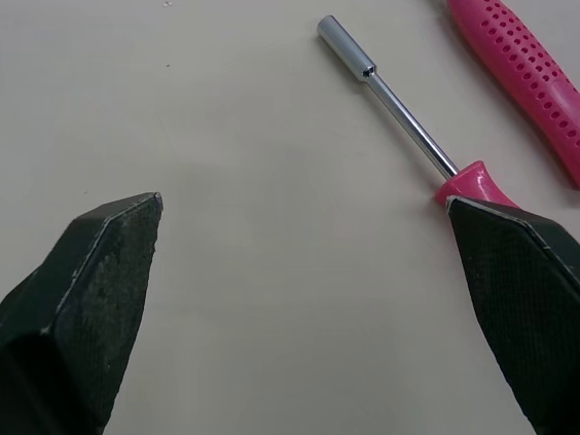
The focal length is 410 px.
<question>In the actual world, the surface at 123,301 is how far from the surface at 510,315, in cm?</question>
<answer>7.1 cm</answer>
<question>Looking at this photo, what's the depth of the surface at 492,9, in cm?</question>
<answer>18.5 cm</answer>
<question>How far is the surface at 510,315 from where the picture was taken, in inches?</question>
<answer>2.9 in</answer>
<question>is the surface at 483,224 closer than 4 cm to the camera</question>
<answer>No</answer>
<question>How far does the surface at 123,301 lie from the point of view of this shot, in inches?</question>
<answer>2.9 in</answer>
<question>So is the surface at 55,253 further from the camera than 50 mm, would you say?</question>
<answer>Yes</answer>
